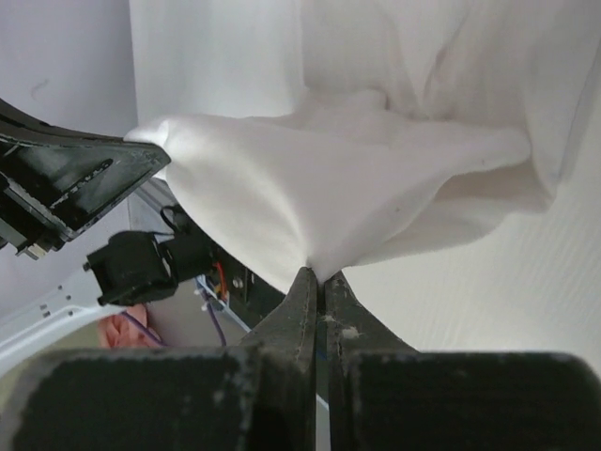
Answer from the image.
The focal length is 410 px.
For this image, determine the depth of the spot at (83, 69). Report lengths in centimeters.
66.3 centimeters.
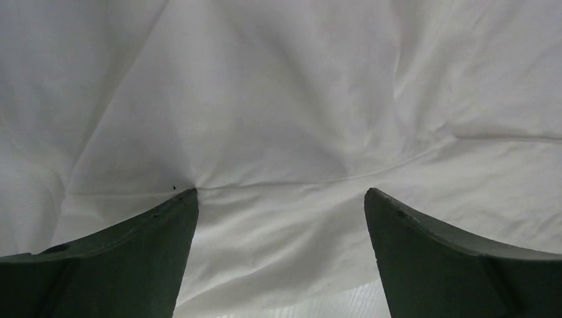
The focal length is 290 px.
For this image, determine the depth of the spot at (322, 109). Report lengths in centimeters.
15.3 centimeters.
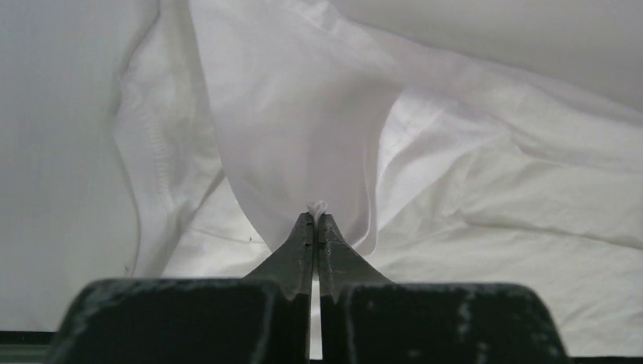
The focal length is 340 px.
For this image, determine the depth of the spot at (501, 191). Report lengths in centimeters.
27.5 centimeters.
